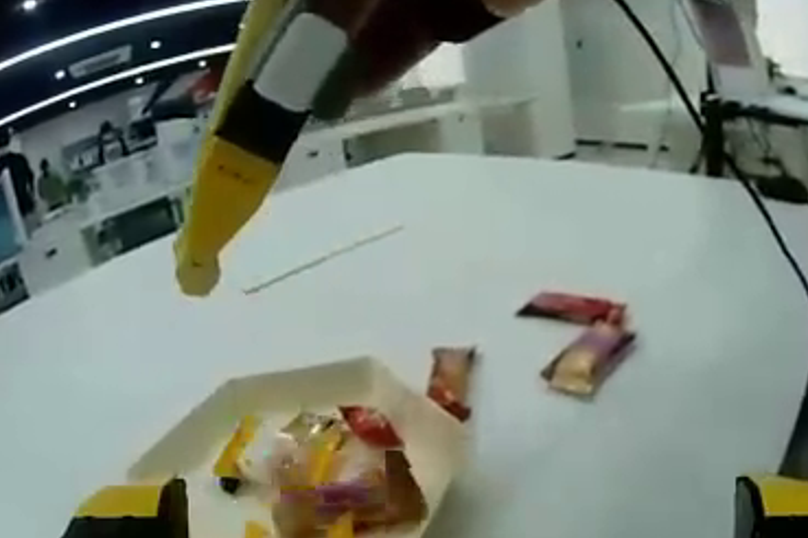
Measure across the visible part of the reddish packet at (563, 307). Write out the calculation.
True size ≈ 8.9 cm
Opposite edges: (527, 302), (625, 316)
Apparent size = √((625 - 527)² + (316 - 302)²) = 99 px
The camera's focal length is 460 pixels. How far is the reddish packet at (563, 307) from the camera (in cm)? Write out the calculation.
Distance from the camera = focal length · true size / apparent size = 460 · 8.9 / 99 = 41.4 cm
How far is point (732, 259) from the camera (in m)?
0.459
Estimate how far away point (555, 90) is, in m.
4.192
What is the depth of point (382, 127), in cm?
304.1
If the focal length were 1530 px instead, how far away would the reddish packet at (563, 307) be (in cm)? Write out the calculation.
Distance from the camera = focal length · true size / apparent size = 1530 · 8.9 / 99 = 137.5 cm
